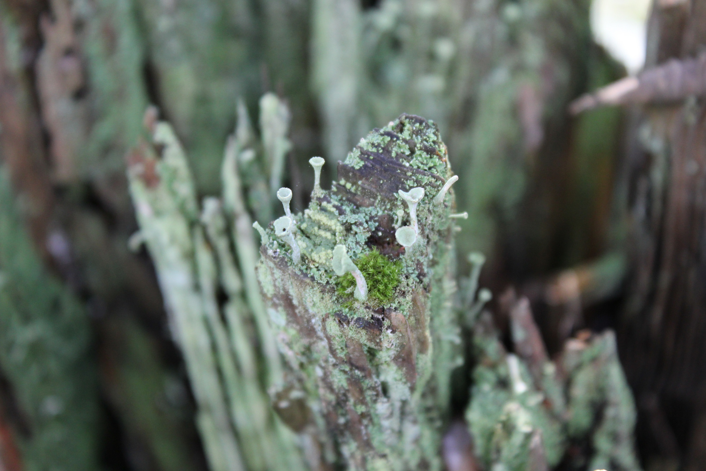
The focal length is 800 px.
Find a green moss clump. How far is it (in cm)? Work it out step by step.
Position in the image: (373, 277)
Opposite edges: (336, 287), (401, 270)
Size in pixels = √((401 − 336)² + (287 − 270)²) = 67 px
Actual size ≈ 1.9 cm
Depth = focal length × actual size / size in pixels = 800 × 1.9 / 67 = 22.7 cm
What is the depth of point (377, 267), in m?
0.228
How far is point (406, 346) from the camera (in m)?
0.235
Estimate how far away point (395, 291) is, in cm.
22.7
